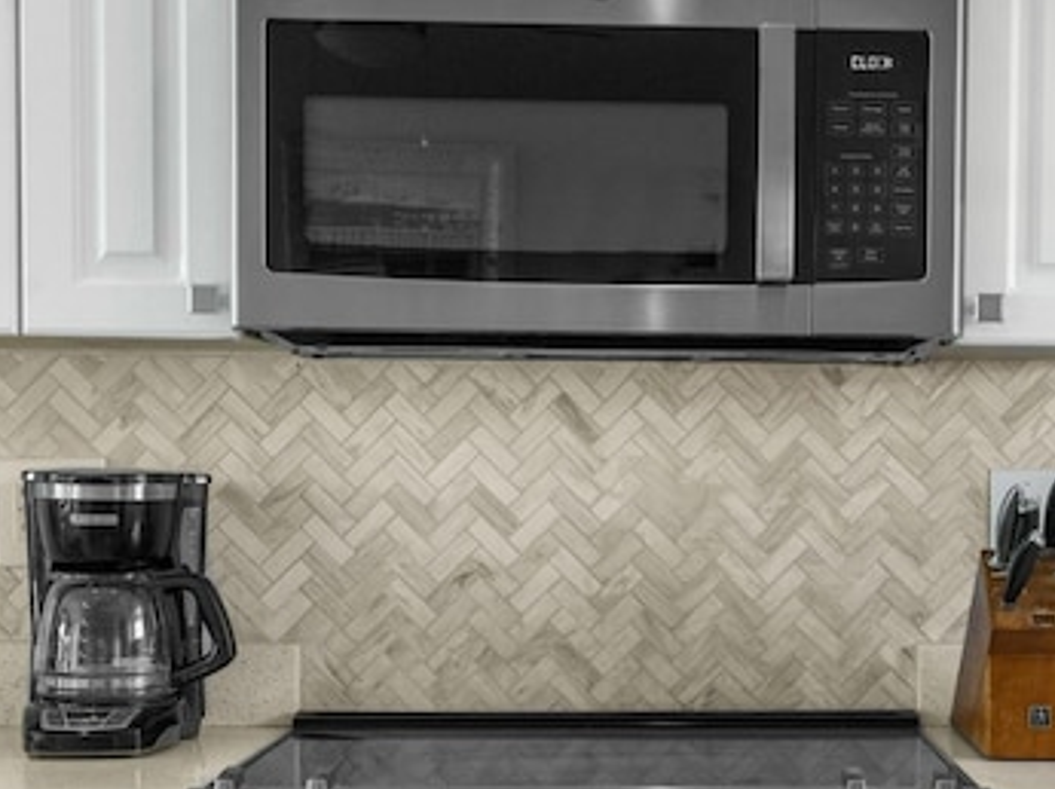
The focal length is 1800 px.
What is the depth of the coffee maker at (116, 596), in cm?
210.4
